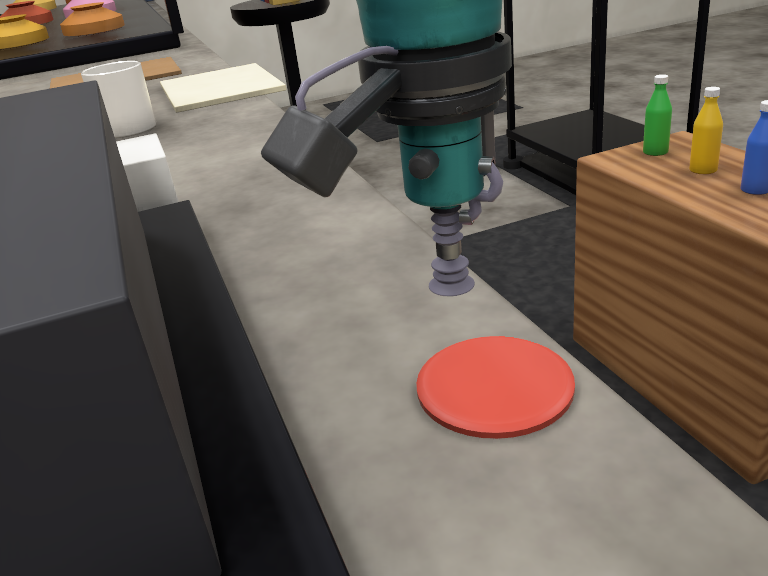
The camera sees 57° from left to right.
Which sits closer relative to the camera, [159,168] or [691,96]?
[159,168]

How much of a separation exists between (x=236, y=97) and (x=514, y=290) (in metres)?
1.391

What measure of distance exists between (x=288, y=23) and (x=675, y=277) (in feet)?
7.166

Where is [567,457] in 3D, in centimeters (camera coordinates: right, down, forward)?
(11.4, 10.5, 43.5)

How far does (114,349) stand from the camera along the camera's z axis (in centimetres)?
23.9

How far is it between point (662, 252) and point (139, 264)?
151.8 centimetres

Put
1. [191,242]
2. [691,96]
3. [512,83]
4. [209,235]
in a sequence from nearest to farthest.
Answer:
[191,242], [209,235], [691,96], [512,83]

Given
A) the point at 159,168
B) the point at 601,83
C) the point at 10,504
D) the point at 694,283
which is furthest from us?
the point at 601,83

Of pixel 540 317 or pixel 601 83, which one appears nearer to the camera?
pixel 540 317

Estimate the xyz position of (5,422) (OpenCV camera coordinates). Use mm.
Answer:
(-127, 45, 236)

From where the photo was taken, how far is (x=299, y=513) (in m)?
0.327

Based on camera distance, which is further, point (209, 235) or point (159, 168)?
point (209, 235)

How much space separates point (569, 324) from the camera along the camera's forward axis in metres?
2.249

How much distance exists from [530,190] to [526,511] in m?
2.989

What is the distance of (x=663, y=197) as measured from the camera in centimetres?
161.6

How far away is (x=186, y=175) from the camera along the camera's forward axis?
1.001 metres

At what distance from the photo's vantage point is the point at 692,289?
63.22 inches

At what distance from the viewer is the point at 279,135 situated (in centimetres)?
26.4

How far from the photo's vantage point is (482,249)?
9.112ft

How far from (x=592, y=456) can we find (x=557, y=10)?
5.870m

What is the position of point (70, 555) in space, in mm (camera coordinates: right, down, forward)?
(-120, 102, 268)

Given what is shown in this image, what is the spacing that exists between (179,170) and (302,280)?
0.441m

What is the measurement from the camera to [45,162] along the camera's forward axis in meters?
0.383
